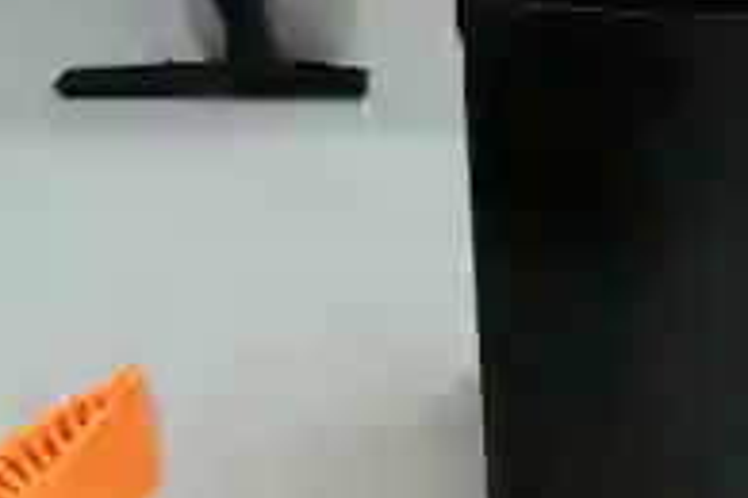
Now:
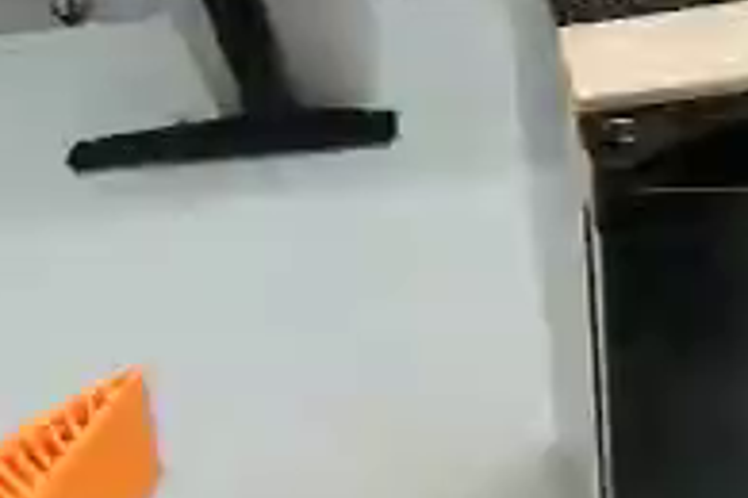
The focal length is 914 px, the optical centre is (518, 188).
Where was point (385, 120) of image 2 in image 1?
[357, 76]
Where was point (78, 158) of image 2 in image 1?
[65, 85]
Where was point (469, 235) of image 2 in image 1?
[424, 184]
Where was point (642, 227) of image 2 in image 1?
[495, 38]
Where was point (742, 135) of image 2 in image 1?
out of view
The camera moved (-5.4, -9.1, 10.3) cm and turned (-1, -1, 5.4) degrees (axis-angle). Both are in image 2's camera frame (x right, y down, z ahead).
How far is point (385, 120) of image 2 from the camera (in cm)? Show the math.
Match in image 1: (357, 76)
Lens distortion: small
Corrected for the turn = (357, 76) rotated by (1, 1, -5.4) degrees = (362, 75)
Disparity in y = 75 - 120 = -45 px
Pixels from centre = 75 - 188 = -113 px
Depth = (focal length * move down - pixels from centre * move ahead) / disparity = (914 * (-9.1) - (-113) * 10.3) / (-45) = (-8317.4 - (-1163.9)) / (-45) = -7153.5 / (-45) = 159.0 cm
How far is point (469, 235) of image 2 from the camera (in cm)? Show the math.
Match in image 1: (424, 184)
Lens distortion: small
Corrected for the turn = (424, 184) rotated by (1, 1, -5.4) degrees = (439, 176)
Disparity in y = 176 - 235 = -59 px
Pixels from centre = 176 - 188 = -12 px
Depth = (focal length * move down - pixels from centre * move ahead) / disparity = (914 * (-9.1) - (-12) * 10.3) / (-59) = (-8317.4 - (-123.6)) / (-59) = -8193.8 / (-59) = 138.9 cm
